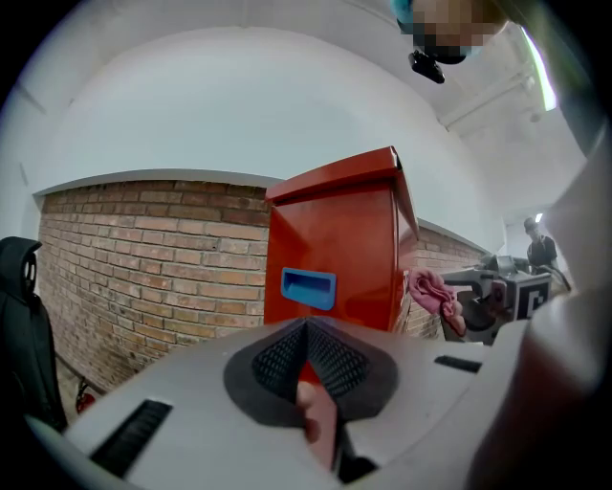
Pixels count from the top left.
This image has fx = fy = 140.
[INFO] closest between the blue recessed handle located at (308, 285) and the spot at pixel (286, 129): blue recessed handle located at (308, 285)
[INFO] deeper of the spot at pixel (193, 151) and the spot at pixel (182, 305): spot at pixel (182, 305)
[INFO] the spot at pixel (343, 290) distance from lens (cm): 13
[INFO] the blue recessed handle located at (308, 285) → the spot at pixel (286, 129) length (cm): 57
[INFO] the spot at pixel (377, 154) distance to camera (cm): 10
